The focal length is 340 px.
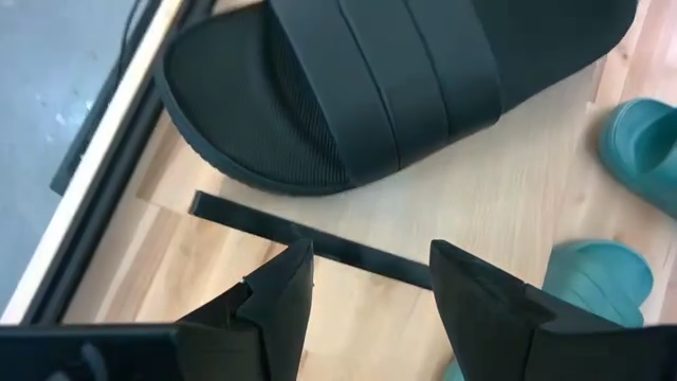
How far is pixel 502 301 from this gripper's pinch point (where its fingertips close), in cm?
4.8

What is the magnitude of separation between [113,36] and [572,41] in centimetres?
131.0

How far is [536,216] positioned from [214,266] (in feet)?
0.858

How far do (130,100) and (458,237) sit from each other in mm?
286

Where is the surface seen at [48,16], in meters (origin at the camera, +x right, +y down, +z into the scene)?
(-0.917, -0.557, 1.062)

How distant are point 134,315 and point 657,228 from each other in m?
0.568

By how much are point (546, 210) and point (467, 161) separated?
5.7 centimetres

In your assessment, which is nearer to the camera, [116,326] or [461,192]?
[116,326]

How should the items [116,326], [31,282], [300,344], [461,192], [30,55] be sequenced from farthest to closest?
[30,55] > [31,282] > [461,192] > [300,344] > [116,326]

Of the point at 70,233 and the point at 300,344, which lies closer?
the point at 300,344

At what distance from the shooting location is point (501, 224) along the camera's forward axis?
0.640 ft

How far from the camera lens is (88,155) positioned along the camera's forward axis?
0.958 feet

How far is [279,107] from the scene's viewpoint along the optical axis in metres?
0.162

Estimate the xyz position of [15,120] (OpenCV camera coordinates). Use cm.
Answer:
(-99.3, -22.6, 103.3)

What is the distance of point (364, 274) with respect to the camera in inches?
13.08

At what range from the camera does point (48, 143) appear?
1.042 metres

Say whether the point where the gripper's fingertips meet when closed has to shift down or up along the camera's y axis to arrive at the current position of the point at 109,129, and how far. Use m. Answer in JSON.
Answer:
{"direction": "up", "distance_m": 0.075}

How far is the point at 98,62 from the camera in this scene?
42.29 inches

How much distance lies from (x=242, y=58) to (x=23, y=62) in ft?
4.346

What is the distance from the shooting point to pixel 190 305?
30.6cm

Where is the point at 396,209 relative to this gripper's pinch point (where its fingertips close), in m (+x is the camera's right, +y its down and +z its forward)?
(0.020, -0.011, 0.078)

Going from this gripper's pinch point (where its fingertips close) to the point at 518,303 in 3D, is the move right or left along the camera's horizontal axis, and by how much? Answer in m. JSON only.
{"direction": "right", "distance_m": 0.024}

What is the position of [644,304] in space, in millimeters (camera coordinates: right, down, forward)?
(351, 127, 392)

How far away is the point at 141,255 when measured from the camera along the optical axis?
0.986 feet

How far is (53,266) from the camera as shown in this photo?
0.280 m

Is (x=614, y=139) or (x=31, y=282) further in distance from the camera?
(x=614, y=139)

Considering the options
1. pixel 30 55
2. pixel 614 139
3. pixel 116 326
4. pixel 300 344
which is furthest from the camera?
pixel 30 55
